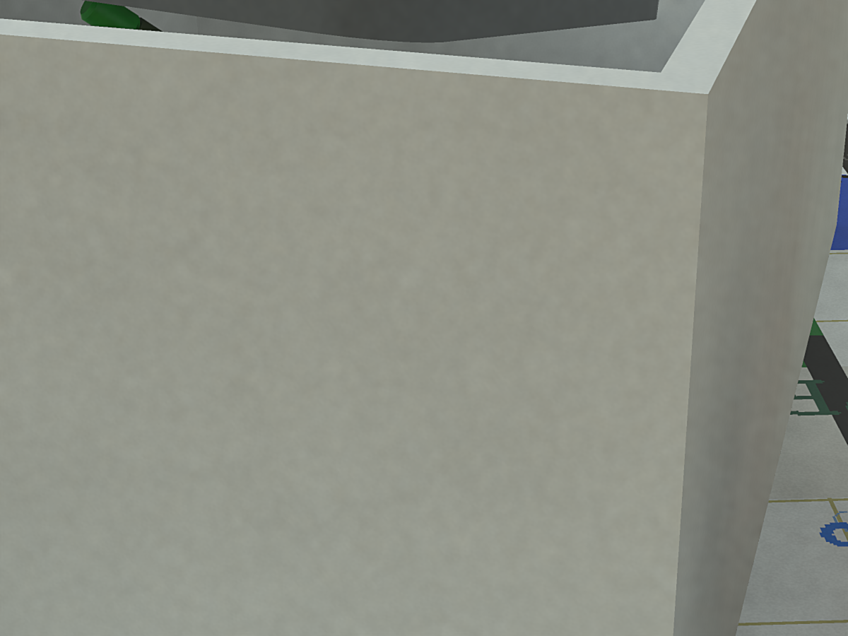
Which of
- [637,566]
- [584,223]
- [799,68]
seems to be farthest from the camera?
[799,68]

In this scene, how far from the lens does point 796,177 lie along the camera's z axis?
0.42 meters

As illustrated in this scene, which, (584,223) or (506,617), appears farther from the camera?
(506,617)

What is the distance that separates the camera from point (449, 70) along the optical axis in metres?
0.26

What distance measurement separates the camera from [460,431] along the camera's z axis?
28.1 cm

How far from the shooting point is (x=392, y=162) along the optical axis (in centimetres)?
26.5

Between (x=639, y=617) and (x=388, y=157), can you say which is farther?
(x=639, y=617)

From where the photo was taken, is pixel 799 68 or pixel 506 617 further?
pixel 799 68

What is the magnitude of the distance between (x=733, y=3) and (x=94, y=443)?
0.13 metres

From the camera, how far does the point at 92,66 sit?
273 millimetres

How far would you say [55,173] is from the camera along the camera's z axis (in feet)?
0.93

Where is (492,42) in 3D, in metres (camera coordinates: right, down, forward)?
(0.026, -0.103, 0.647)

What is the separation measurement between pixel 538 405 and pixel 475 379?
0.035 ft

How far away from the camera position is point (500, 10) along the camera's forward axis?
15.56 inches

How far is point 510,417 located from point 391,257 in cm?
3.2

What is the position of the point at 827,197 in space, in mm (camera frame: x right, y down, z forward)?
(132, -39, 564)

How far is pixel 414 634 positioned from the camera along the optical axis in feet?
0.99

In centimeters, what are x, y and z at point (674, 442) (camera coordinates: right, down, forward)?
(3.9, 1.9, 27.0)

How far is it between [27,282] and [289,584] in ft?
0.23

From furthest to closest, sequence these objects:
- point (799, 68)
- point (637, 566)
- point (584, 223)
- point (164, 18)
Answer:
point (164, 18) > point (799, 68) > point (637, 566) > point (584, 223)

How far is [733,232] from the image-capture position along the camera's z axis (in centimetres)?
30.0

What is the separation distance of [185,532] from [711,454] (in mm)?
95

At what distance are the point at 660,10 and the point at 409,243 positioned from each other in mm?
378
